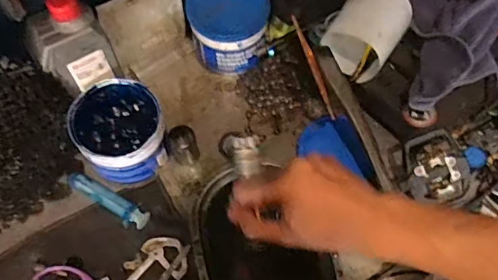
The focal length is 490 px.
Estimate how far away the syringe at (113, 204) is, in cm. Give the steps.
Edges: (67, 176), (146, 224)
Actual span ≈ 11.2 cm
Span in pixels = √((146 - 67)² + (224 - 176)²) = 92 px
Depth = focal length × actual span / span in pixels = 490 × 11.2 / 92 = 59.7 cm
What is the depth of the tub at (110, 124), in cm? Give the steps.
Edges: (116, 78), (116, 183)
Actual span ≈ 12.6 cm
Span in pixels = 183 - 78 = 105 px
Depth = focal length × actual span / span in pixels = 490 × 12.6 / 105 = 58.8 cm
